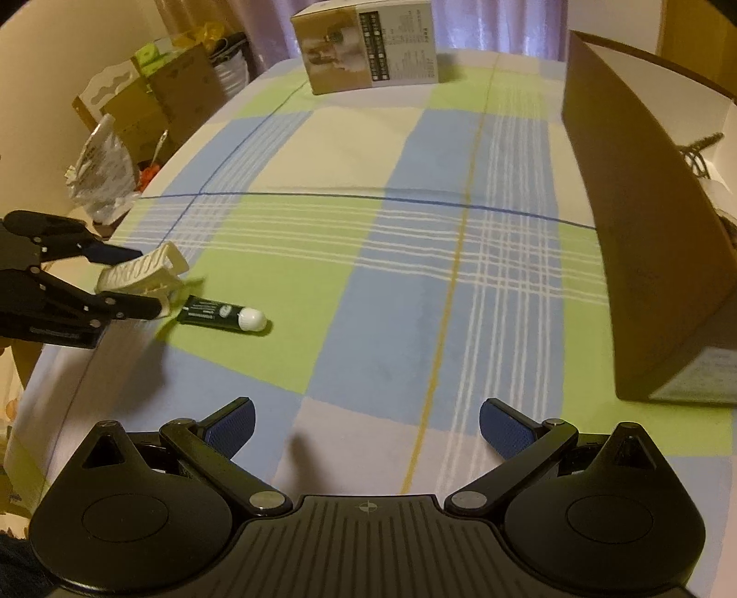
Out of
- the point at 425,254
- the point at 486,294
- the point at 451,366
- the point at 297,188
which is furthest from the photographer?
the point at 297,188

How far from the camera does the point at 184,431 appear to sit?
8.1 cm

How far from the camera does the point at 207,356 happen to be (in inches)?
8.82

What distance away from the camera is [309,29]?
329mm

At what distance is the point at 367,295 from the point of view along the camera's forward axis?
228 mm

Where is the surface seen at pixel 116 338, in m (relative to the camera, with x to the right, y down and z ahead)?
(-0.225, 0.020, 0.253)

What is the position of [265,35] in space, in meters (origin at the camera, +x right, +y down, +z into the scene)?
(-0.449, -1.260, 1.112)

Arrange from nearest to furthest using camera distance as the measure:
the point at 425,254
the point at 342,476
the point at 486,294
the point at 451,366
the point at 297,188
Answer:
the point at 342,476
the point at 451,366
the point at 486,294
the point at 425,254
the point at 297,188

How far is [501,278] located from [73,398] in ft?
1.23

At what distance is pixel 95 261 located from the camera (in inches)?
8.66

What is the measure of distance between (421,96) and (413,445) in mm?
404

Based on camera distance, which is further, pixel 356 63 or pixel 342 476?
pixel 356 63

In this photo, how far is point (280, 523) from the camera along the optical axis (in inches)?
1.97

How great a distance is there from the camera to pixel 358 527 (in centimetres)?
5.0

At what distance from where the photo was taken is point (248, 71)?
1.20 meters

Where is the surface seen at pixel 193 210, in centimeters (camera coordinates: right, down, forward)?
(-18.5, -11.4, 32.7)

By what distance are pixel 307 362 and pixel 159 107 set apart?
1.09m

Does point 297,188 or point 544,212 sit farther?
point 297,188

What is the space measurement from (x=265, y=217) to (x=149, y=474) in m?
0.27

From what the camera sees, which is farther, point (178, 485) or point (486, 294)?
point (486, 294)

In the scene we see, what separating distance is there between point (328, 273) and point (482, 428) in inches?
6.13

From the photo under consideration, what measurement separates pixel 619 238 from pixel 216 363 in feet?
0.93

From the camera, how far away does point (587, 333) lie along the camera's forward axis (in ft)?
0.60
